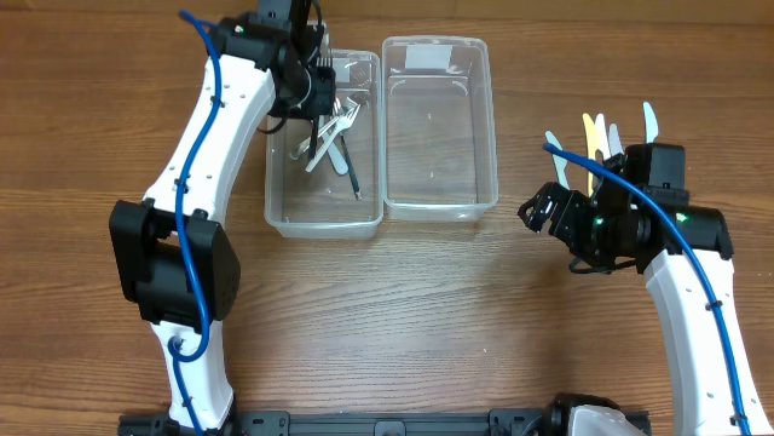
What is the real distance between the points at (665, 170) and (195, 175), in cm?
47.6
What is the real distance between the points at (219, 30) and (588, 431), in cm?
60.4
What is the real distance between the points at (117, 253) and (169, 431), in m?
0.293
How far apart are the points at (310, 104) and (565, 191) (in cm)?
35.2
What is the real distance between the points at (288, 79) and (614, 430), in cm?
52.6
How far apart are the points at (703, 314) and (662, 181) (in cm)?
16.6
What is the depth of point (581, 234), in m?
0.681
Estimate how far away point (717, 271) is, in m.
0.498
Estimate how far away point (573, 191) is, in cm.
69.1
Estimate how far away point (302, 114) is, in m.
0.760
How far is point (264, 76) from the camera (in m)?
0.546
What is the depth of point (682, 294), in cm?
48.7
